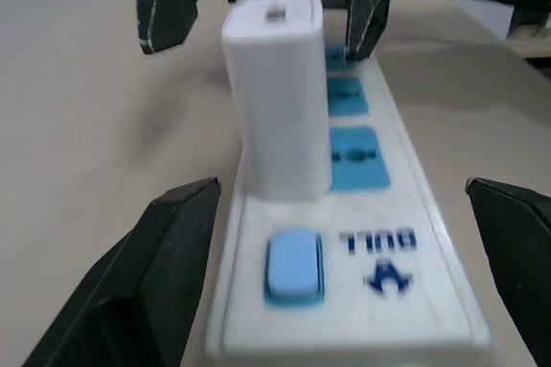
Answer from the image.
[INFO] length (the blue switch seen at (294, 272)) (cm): 1.9
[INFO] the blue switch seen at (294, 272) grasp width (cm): 1.3
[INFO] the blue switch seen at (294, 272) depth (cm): 8.9
